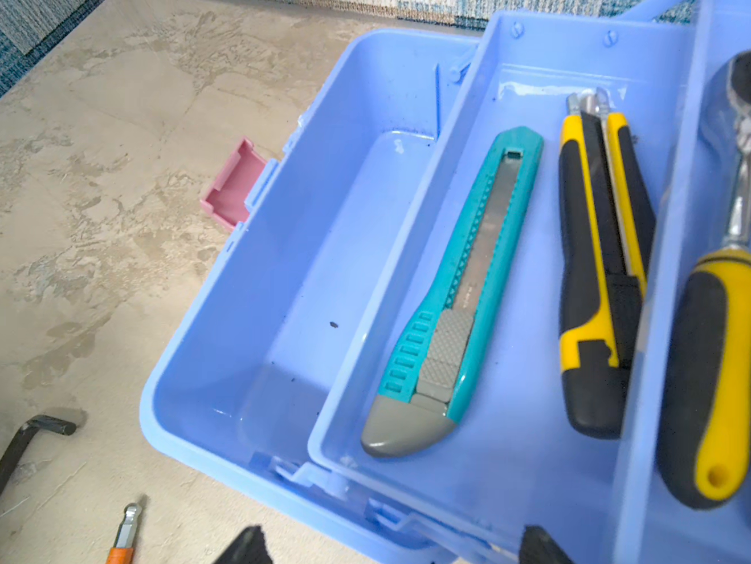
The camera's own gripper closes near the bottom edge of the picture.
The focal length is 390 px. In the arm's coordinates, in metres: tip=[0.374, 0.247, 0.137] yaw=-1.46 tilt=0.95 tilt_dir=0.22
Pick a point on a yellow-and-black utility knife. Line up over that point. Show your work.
Yellow-and-black utility knife: at (596, 264)
Where the gripper would land: (408, 551)
Error right in the picture ≈ 0.078 m
Error up in the picture ≈ 0.091 m
Picture right, in the arm's axes = (cos(yaw), sin(yaw)) = (cos(-1.46), sin(-1.46)) = (0.111, -0.994)
Picture up, in the arm's axes = (-sin(yaw), cos(yaw)) = (0.994, 0.111)
Move = error right × picture right + error up × picture up = 0.078 × (0.111, -0.994) + 0.091 × (0.994, 0.111) = (0.099, -0.067) m
Goal = tip + move = (0.374, 0.247) + (0.099, -0.067) = (0.473, 0.180) m
Distance to move = √(0.099² + (-0.067)²) = 0.120 m
Lined up to begin with (within 0.02 m)? 0.120 ≥ 0.02, so no
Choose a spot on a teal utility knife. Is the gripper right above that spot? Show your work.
Teal utility knife: at (456, 305)
Where the gripper would land: (408, 551)
Error right in the picture ≈ 0.023 m
Error up in the picture ≈ 0.082 m
Picture right, in the arm's axes = (cos(yaw), sin(yaw)) = (cos(-1.46), sin(-1.46)) = (0.111, -0.994)
Picture up, in the arm's axes = (-sin(yaw), cos(yaw)) = (0.994, 0.111)
Move = error right × picture right + error up × picture up = 0.023 × (0.111, -0.994) + 0.082 × (0.994, 0.111) = (0.084, -0.014) m
Goal = tip + move = (0.374, 0.247) + (0.084, -0.014) = (0.458, 0.233) m
Distance to move = √(0.084² + (-0.014)²) = 0.085 m
Lined up (within 0.02 m)? 0.085 ≥ 0.02, so no
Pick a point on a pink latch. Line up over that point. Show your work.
Pink latch: at (233, 184)
Where the gripper would land: (408, 551)
Error right in the picture ≈ -0.098 m
Error up in the picture ≈ 0.179 m
Picture right, in the arm's axes = (cos(yaw), sin(yaw)) = (cos(-1.46), sin(-1.46)) = (0.111, -0.994)
Picture up, in the arm's axes = (-sin(yaw), cos(yaw)) = (0.994, 0.111)
Move = error right × picture right + error up × picture up = -0.098 × (0.111, -0.994) + 0.179 × (0.994, 0.111) = (0.167, 0.117) m
Goal = tip + move = (0.374, 0.247) + (0.167, 0.117) = (0.541, 0.364) m
Distance to move = √(0.167² + 0.117²) = 0.204 m
Lined up to begin with (within 0.02 m)? 0.204 ≥ 0.02, so no
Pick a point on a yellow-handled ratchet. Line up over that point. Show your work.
Yellow-handled ratchet: at (722, 352)
Where the gripper would land: (408, 551)
Error right in the picture ≈ 0.086 m
Error up in the picture ≈ 0.042 m
Picture right, in the arm's axes = (cos(yaw), sin(yaw)) = (cos(-1.46), sin(-1.46)) = (0.111, -0.994)
Picture up, in the arm's axes = (-sin(yaw), cos(yaw)) = (0.994, 0.111)
Move = error right × picture right + error up × picture up = 0.086 × (0.111, -0.994) + 0.042 × (0.994, 0.111) = (0.051, -0.081) m
Goal = tip + move = (0.374, 0.247) + (0.051, -0.081) = (0.425, 0.166) m
Distance to move = √(0.051² + (-0.081)²) = 0.096 m
Lined up to begin with (within 0.02 m)? 0.096 ≥ 0.02, so no
